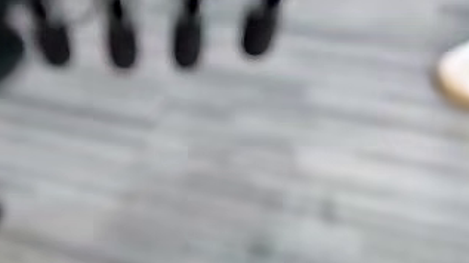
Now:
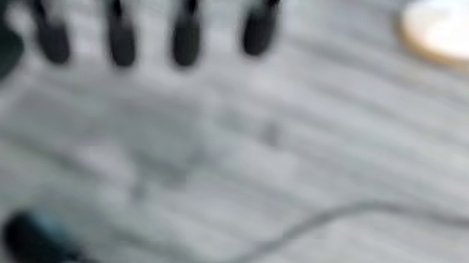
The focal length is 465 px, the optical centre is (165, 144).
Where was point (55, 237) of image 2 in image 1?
out of view
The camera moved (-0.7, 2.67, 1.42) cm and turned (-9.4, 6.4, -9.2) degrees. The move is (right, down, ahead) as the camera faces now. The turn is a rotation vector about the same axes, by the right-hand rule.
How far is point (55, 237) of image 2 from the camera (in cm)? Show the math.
In image 1: out of view, so can't triangulate
Depth ≈ 57.8 cm
